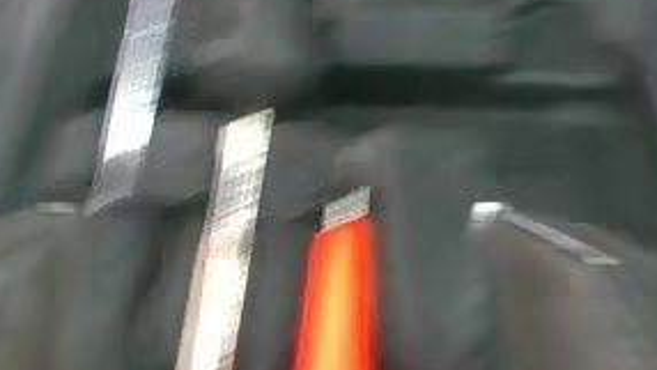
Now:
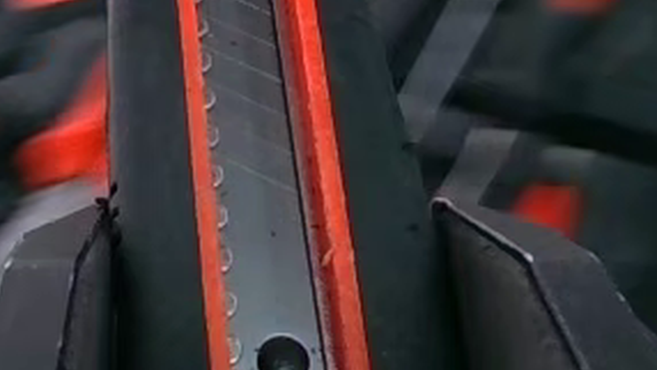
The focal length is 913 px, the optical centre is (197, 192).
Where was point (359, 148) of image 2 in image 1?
moved
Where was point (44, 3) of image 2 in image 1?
out of view
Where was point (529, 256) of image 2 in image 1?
on the gripper
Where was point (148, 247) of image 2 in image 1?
moved
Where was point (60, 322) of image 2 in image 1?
on the gripper
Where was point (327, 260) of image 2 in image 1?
out of view
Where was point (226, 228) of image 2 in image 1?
out of view
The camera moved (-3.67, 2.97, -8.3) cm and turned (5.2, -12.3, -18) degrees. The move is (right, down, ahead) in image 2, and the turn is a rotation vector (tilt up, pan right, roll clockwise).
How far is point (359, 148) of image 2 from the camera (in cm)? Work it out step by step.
Match in image 1: it moved, so can't triangulate
Estimated depth ≈ 9.4 cm
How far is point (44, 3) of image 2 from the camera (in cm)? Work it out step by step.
Match in image 1: out of view, so can't triangulate
Estimated depth ≈ 30.1 cm
